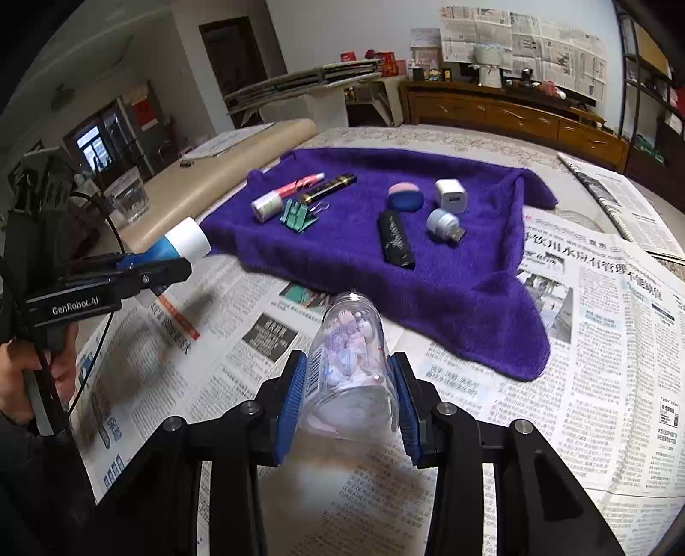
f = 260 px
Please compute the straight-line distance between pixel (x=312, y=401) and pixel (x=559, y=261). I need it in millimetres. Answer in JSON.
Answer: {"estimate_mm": 244}
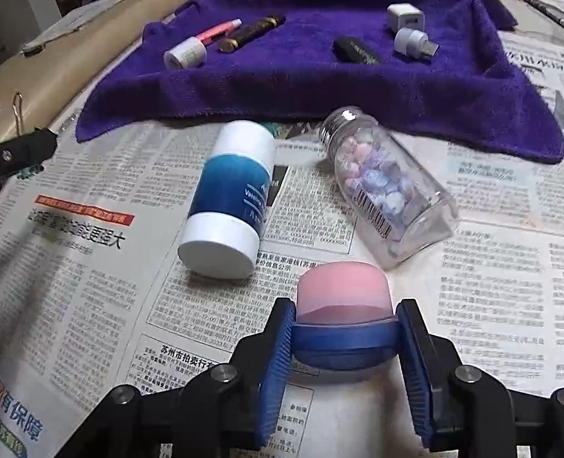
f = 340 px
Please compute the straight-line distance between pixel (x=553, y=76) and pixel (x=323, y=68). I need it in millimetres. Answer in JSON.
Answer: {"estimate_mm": 217}
